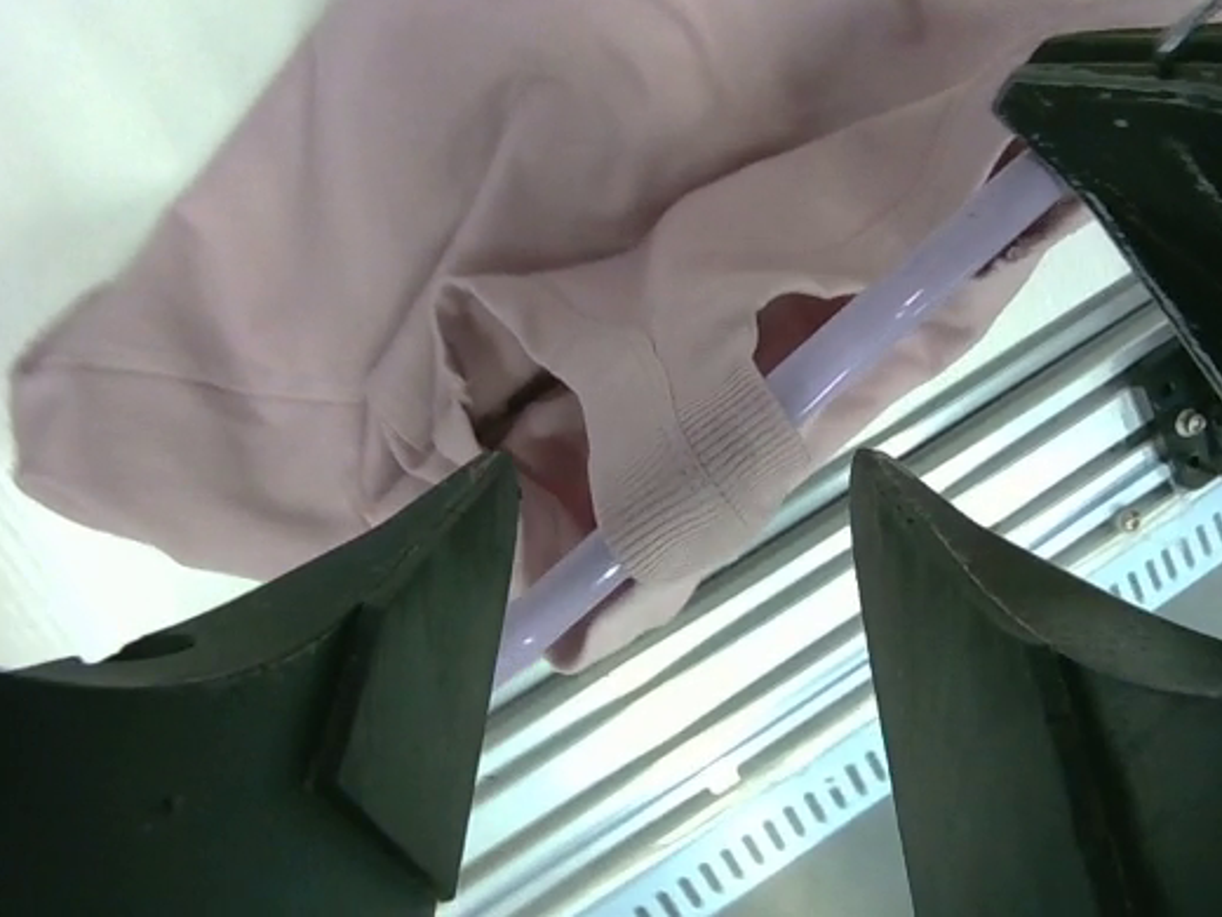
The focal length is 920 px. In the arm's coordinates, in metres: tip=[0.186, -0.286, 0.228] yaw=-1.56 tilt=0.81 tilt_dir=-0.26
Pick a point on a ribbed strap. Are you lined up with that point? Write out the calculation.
Ribbed strap: at (699, 473)
Spot straight below the gripper: (640, 437)
Offset right in the image ~ 0.009 m
Offset up in the image ~ -0.006 m
Image right, in the arm's axes = (cos(yaw), sin(yaw)) = (cos(-1.56), sin(-1.56)) = (0.011, -1.000)
Image up, in the arm's axes = (-sin(yaw), cos(yaw)) = (1.000, 0.011)
Move = offset right * image right + offset up * image up = 0.009 * (0.011, -1.000) + (-0.006) * (1.000, 0.011) = (-0.006, -0.009) m
Target = tip + move = (0.186, -0.286) + (-0.006, -0.009) = (0.180, -0.295) m
Distance to move = sqrt((-0.006)**2 + (-0.009)**2) = 0.011 m
Lined up (within 0.02 m)? 0.011 < 0.02, so yes
